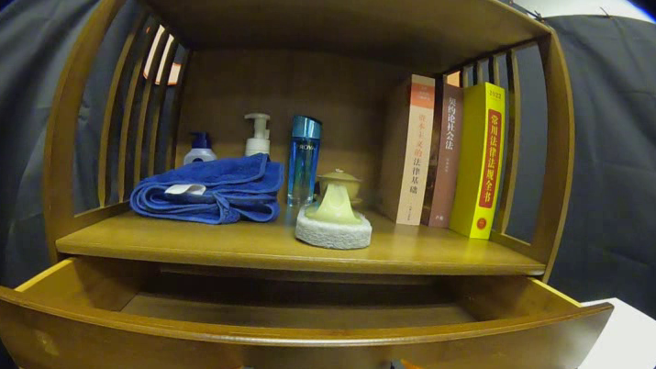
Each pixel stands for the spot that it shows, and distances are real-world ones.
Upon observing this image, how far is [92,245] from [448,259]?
1.139ft

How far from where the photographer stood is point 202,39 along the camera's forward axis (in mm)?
498

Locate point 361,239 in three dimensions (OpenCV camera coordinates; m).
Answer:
(0.032, 0.058, 0.278)

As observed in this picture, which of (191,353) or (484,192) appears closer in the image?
(191,353)

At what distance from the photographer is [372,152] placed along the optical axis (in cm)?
61.8

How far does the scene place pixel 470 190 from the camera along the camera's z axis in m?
0.42

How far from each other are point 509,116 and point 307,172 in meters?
0.36

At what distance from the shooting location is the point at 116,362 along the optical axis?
0.10 m

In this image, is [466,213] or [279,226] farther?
[466,213]

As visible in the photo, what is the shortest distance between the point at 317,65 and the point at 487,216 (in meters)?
0.46

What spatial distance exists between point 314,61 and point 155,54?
31.8cm

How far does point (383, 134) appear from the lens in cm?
61.6

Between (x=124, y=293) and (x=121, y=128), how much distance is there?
257mm

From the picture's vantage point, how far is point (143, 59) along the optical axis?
0.35 m

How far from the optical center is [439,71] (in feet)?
1.99

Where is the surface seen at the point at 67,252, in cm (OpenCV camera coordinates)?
(-25.6, 5.5, 20.5)

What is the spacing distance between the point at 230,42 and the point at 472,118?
1.566 feet

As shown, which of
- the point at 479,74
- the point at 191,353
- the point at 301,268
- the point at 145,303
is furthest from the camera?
the point at 479,74

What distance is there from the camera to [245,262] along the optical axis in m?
0.23

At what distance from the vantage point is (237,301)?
0.36 m

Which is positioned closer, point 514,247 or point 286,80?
point 514,247

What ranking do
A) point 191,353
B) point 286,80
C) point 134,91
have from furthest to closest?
point 286,80, point 134,91, point 191,353

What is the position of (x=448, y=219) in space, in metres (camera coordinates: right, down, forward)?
(0.197, 0.058, 0.464)
